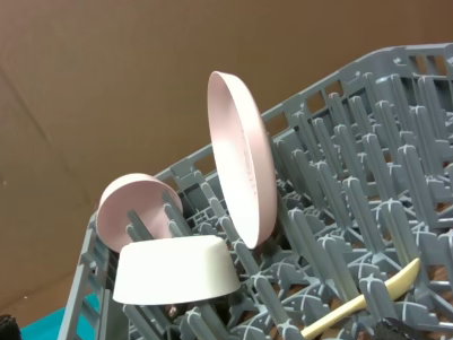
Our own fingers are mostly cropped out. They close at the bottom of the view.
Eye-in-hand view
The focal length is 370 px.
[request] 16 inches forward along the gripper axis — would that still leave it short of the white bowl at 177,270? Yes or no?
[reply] No
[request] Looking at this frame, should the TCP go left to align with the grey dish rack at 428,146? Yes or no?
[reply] No
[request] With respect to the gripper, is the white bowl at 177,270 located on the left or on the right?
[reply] Left
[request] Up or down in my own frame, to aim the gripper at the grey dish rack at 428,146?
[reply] Down
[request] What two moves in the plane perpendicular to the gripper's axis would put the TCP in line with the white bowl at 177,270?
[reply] Left 0.6 inches / down 4.1 inches
